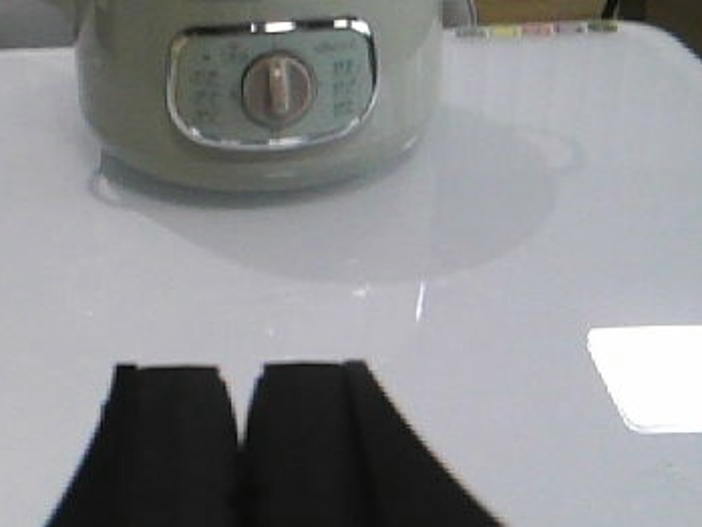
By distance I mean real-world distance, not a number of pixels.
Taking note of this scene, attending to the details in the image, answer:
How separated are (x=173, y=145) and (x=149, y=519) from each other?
0.500 meters

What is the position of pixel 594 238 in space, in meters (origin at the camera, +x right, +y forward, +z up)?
(0.137, 0.590, 0.015)

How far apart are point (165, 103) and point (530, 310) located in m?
0.230

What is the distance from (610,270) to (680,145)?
6.83 inches

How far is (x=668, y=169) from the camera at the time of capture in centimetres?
66.1

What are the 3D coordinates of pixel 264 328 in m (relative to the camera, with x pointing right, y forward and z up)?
(-0.044, 0.507, -0.033)

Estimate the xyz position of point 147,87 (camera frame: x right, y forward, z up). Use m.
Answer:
(-0.117, 0.561, 0.102)

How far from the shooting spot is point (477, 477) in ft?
1.399

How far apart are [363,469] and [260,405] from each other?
0.64 inches

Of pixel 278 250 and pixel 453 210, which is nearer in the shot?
pixel 278 250

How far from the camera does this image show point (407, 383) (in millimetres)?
475

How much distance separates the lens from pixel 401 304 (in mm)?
529

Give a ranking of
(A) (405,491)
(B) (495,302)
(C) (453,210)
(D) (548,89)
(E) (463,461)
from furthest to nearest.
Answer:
(D) (548,89)
(C) (453,210)
(B) (495,302)
(E) (463,461)
(A) (405,491)

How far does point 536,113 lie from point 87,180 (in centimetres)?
32.5

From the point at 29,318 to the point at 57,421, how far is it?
85 mm

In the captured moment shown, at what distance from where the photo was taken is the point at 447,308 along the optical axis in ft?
1.726

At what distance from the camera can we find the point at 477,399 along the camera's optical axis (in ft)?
1.533

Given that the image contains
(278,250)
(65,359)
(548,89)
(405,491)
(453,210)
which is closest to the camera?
(405,491)

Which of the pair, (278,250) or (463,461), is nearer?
(463,461)

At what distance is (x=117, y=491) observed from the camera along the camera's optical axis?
91 millimetres

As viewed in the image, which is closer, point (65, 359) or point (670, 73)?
point (65, 359)

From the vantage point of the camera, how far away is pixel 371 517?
0.093m

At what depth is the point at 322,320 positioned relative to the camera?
0.515 metres
